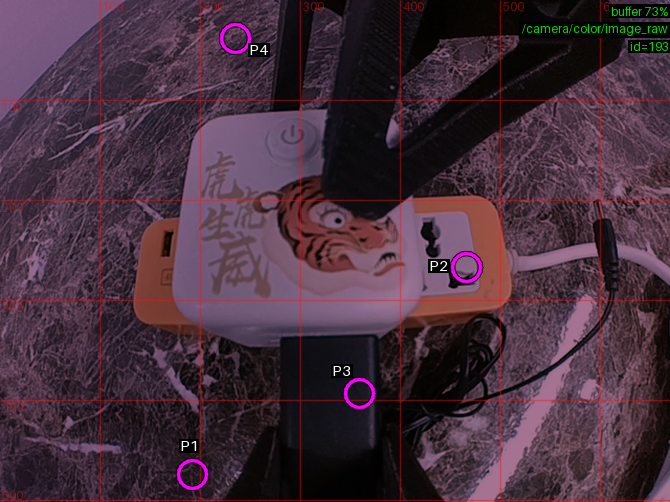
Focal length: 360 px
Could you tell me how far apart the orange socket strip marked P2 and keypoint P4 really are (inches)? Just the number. 9.7
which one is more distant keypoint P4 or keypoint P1 keypoint P4
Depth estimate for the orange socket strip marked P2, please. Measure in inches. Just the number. 5.2
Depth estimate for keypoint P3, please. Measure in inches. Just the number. 3.2
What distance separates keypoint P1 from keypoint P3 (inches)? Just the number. 4.6
